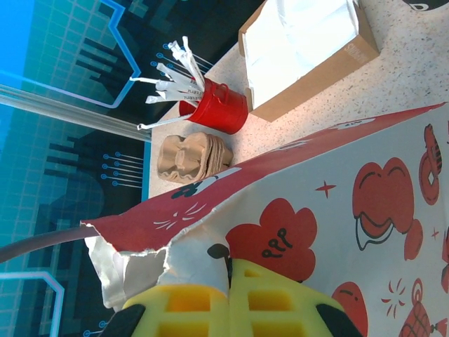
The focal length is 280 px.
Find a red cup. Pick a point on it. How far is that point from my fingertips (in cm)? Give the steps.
Where the fingertips would meet: at (229, 273), depth ≈ 9.3 cm
Red cup: at (222, 110), depth ≈ 54.2 cm
Ahead = object depth - fingertip depth = 54.2 - 9.3 = 44.9 cm
Right of the fingertips ≈ -0.8 cm
Down from the fingertips ≈ -15.4 cm
Total distance = √(ahead² + right² + down²) = √(44.9² + (-0.8)² + (-15.4)²) = 47.5 cm
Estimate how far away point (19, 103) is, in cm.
81.3
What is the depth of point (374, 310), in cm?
13.7
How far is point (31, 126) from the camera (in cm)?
83.0
